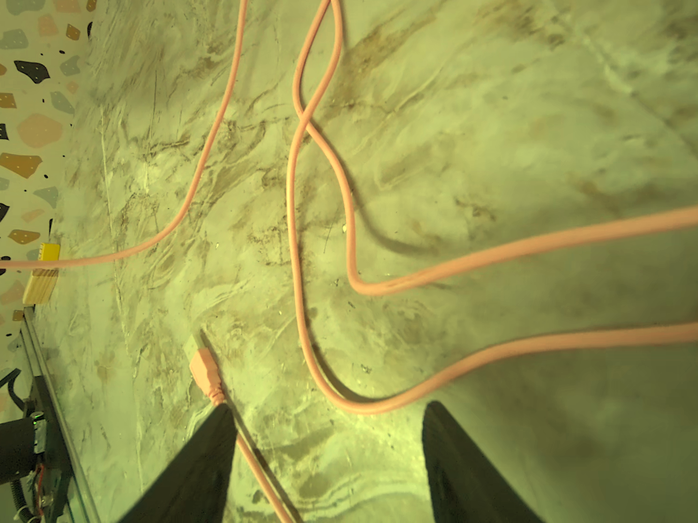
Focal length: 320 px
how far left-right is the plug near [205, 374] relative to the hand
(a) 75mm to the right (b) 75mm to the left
(b) 75mm to the left
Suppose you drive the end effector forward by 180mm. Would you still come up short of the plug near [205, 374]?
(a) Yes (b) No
(b) No
